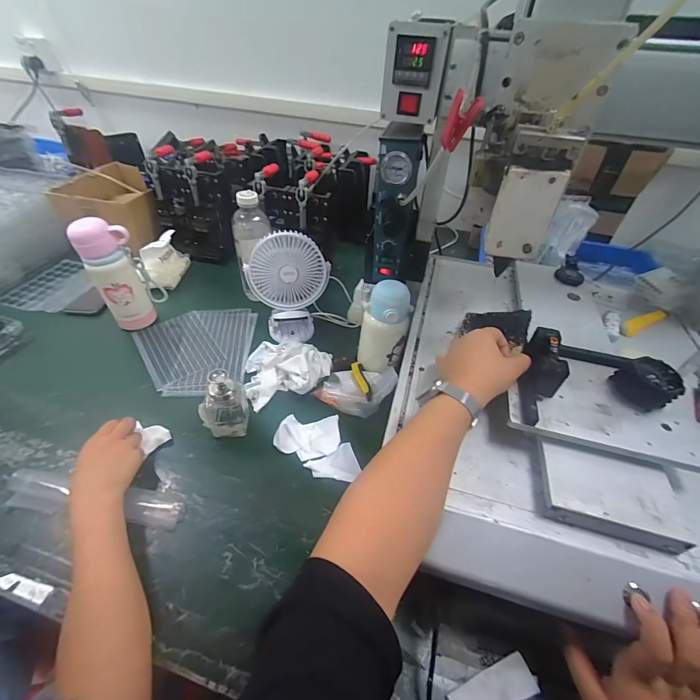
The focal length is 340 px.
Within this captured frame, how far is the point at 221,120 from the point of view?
3.818 feet

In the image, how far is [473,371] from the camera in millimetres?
365

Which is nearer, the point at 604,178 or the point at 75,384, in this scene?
the point at 75,384

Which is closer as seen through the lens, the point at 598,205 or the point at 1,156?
the point at 598,205

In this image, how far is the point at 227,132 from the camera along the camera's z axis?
1.183 metres

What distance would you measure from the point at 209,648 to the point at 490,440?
38.4 centimetres

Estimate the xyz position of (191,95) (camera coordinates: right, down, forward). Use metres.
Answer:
(-0.516, -0.831, 1.115)

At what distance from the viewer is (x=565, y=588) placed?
310mm

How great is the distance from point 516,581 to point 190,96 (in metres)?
1.479

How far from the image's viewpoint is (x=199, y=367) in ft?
2.098

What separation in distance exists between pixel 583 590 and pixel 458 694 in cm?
16.9

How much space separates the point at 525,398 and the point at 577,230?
0.568 meters

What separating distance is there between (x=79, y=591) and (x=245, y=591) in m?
0.165

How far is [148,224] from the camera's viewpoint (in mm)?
890

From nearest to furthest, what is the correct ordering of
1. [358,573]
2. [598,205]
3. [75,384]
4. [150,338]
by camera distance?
[358,573] → [75,384] → [150,338] → [598,205]

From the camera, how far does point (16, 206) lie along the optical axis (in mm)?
816

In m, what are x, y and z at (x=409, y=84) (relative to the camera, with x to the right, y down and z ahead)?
(0.077, -0.344, 0.444)

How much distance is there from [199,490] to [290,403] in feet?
0.616

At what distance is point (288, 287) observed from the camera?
66.9cm

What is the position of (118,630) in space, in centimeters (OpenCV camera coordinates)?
(-22.5, 27.3, 33.2)

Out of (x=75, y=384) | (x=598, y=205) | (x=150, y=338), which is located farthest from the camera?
(x=598, y=205)

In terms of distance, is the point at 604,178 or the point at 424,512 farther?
the point at 604,178

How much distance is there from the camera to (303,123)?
3.636 feet
